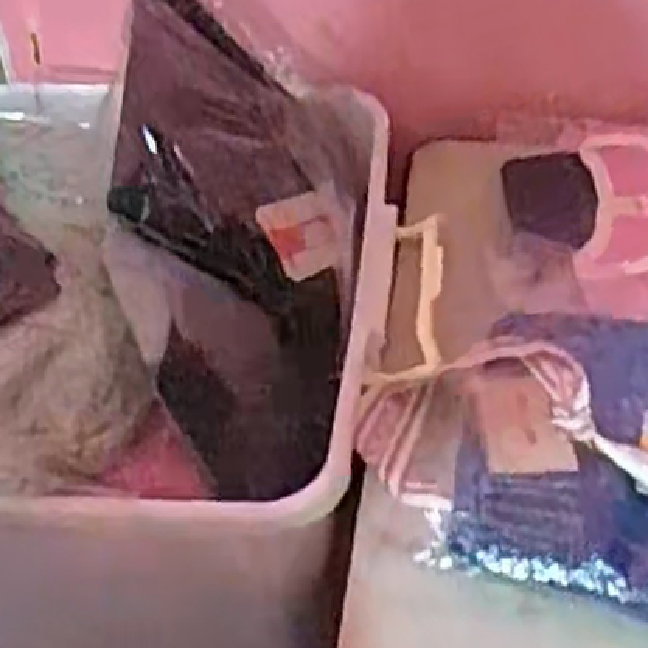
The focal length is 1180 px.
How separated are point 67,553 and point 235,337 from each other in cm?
14.6

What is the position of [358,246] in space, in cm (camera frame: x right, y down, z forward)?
(2.0, -4.6, 69.7)

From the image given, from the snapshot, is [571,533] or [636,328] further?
[636,328]

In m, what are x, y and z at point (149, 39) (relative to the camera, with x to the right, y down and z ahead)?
(-0.100, -0.165, 0.670)

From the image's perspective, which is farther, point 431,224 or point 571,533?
point 431,224

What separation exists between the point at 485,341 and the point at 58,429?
0.794 feet

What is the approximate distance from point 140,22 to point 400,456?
0.287 metres

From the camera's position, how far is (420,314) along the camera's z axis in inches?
26.66

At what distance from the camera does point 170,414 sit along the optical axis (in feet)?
2.097

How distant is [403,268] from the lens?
741 millimetres

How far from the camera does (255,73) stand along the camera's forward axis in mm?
765

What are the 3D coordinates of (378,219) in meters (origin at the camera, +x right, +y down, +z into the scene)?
(0.033, -0.063, 0.721)

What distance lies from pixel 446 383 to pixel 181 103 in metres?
0.217

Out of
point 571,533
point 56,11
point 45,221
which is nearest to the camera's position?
point 571,533

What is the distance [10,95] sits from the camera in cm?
86.0

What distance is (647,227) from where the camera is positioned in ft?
2.404

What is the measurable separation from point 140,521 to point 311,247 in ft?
0.675

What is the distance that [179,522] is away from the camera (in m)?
0.602

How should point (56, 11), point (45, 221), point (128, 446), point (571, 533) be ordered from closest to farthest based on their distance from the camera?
point (571, 533) < point (128, 446) < point (45, 221) < point (56, 11)

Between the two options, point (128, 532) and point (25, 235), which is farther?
point (25, 235)

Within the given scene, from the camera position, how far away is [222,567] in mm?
632

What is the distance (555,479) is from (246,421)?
0.162 metres

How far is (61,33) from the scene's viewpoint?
828 mm
